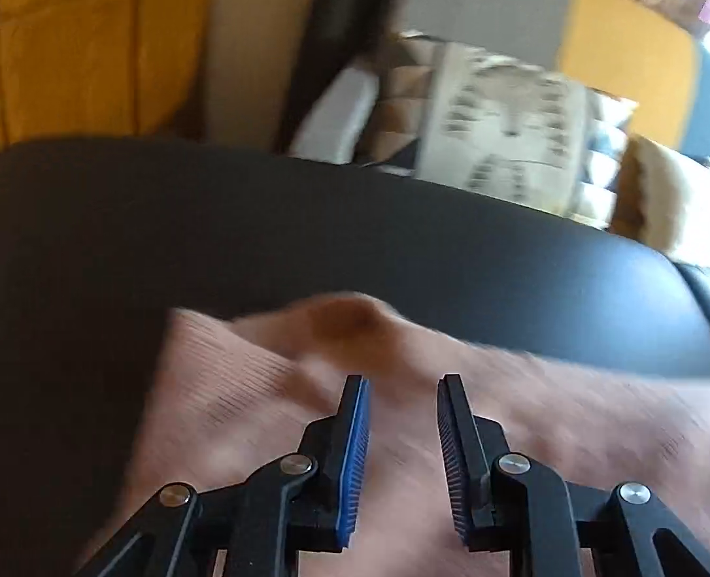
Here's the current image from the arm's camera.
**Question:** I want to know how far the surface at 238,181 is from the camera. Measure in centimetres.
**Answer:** It's roughly 32.3cm from the lens.

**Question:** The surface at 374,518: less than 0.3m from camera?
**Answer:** Yep.

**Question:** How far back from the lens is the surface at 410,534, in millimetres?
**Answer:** 121mm or so.

